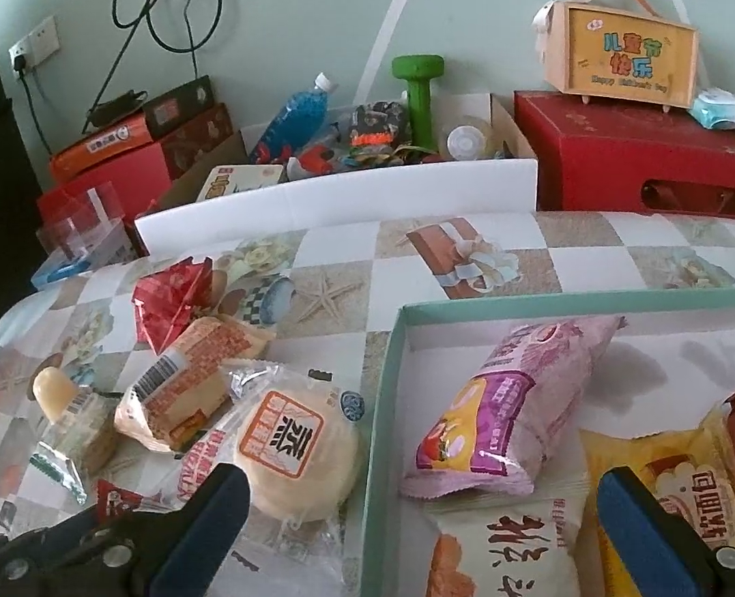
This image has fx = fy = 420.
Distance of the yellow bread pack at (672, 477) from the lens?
9.7 centimeters
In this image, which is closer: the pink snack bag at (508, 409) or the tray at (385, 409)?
the pink snack bag
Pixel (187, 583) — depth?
6.5 centimeters
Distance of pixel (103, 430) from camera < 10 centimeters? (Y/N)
N
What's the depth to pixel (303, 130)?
56.9 centimeters
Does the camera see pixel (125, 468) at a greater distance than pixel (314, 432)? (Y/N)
Y
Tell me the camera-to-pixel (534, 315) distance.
20.8 centimeters
